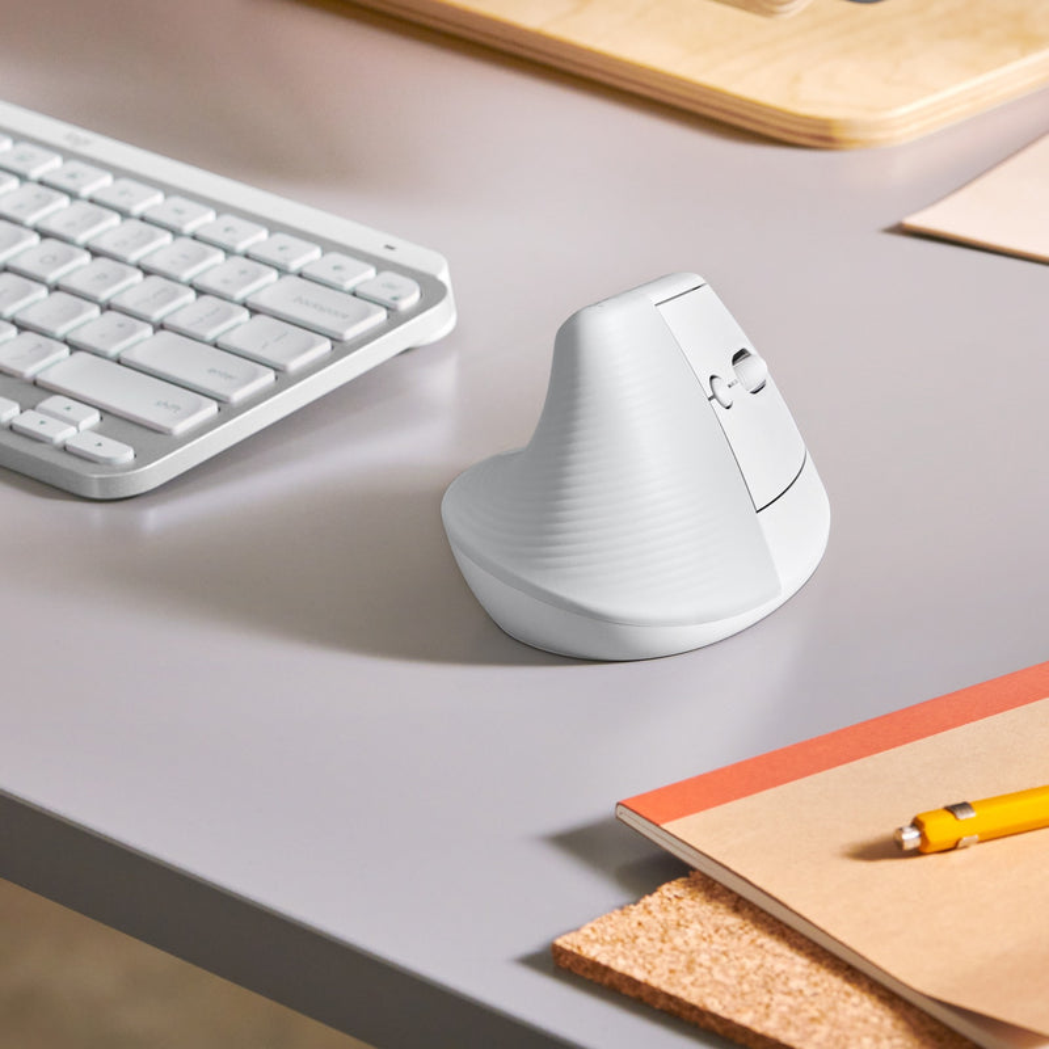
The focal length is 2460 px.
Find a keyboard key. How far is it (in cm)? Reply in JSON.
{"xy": [129, 394], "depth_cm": 65.1}
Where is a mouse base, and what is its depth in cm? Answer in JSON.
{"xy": [654, 641], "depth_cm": 57.4}
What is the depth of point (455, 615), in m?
0.602
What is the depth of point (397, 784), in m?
0.547
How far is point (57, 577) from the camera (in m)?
0.619
